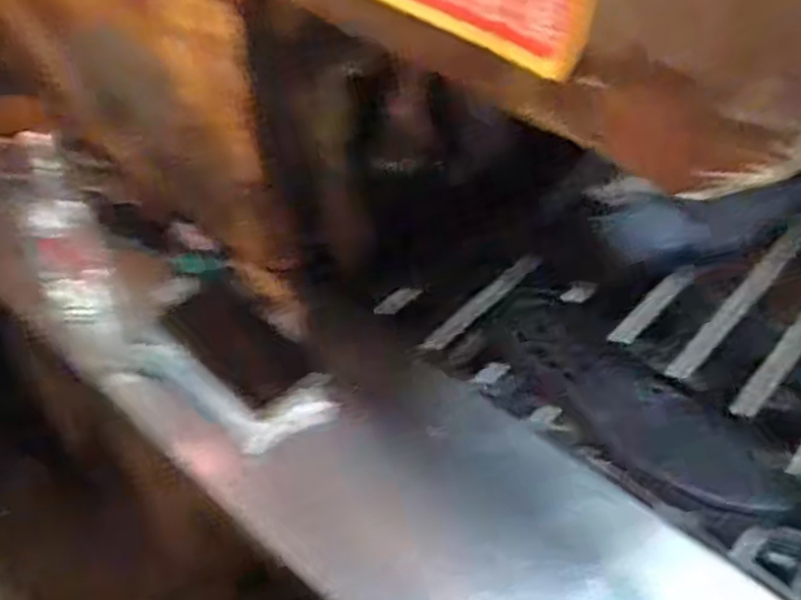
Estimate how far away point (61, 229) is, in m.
0.69
